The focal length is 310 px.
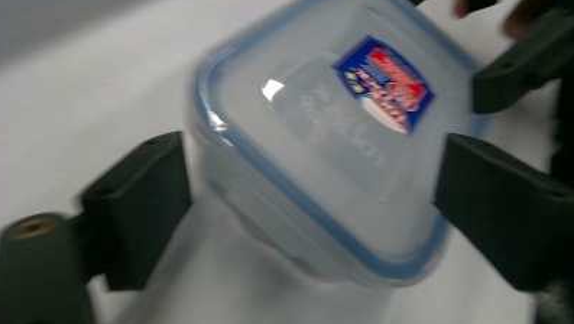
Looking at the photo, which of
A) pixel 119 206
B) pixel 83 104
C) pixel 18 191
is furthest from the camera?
pixel 83 104

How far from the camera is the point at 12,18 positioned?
13.2 centimetres

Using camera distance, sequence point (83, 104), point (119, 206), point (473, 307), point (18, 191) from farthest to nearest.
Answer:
point (473, 307) > point (83, 104) > point (18, 191) > point (119, 206)

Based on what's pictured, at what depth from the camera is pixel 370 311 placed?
0.426 ft

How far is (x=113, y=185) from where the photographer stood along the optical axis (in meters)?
0.066

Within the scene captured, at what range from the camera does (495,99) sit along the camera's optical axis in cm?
11.5

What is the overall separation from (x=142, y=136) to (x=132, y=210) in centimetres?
7.0

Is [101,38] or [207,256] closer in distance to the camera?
[207,256]

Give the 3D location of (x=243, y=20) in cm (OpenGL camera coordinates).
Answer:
(-2.5, 8.2, -18.1)

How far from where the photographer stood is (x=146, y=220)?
2.90 inches

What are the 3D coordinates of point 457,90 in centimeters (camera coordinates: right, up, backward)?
(7.8, 3.3, -14.1)

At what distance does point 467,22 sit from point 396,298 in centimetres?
26.5

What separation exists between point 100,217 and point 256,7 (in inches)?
6.53

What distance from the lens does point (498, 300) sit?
6.15 inches

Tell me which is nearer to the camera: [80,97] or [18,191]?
[18,191]

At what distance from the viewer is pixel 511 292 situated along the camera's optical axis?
0.530 ft

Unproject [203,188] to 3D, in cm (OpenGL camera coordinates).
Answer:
(-3.4, -1.1, -12.8)

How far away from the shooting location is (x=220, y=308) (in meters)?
0.111

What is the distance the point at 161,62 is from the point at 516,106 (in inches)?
10.67

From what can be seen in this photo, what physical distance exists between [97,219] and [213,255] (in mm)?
61

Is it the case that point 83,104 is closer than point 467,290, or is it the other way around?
point 83,104

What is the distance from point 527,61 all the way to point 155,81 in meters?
0.148

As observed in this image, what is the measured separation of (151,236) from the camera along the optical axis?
0.076 m
